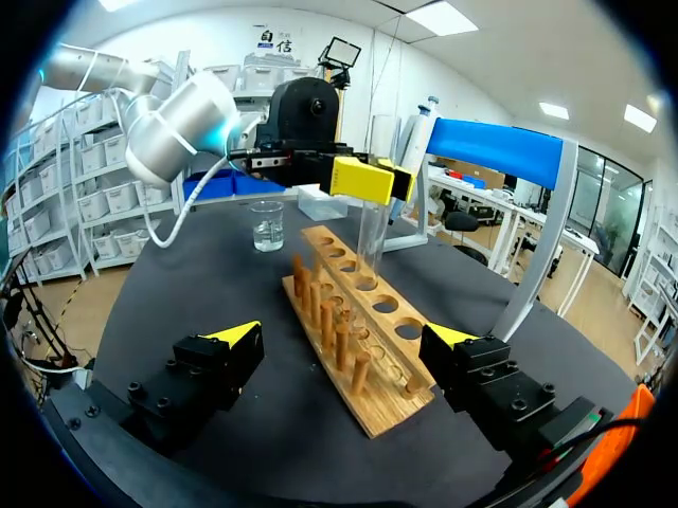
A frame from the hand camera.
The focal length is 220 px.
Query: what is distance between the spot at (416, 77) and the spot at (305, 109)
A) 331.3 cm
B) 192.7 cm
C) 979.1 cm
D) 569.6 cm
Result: A
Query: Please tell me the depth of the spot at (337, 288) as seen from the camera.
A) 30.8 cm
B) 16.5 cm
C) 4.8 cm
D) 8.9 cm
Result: A
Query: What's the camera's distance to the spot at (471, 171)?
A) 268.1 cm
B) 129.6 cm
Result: A
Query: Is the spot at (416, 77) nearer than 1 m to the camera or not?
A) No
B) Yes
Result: A
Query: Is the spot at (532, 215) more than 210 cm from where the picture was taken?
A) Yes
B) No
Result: B
